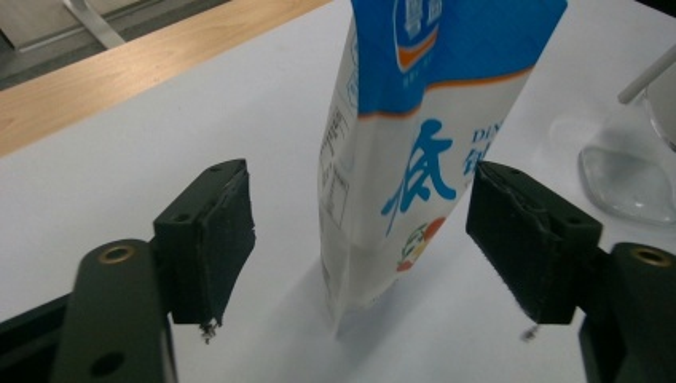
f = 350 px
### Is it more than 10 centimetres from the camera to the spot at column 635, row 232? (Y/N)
Y

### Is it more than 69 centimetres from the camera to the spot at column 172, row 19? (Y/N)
Y

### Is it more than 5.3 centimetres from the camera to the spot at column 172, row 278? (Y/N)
Y

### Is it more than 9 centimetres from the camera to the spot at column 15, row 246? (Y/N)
Y

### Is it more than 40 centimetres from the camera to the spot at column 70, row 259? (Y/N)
N

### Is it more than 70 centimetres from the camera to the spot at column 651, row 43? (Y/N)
N

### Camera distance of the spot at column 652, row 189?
about 27.0 centimetres

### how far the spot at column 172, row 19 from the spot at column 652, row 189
about 172.6 centimetres

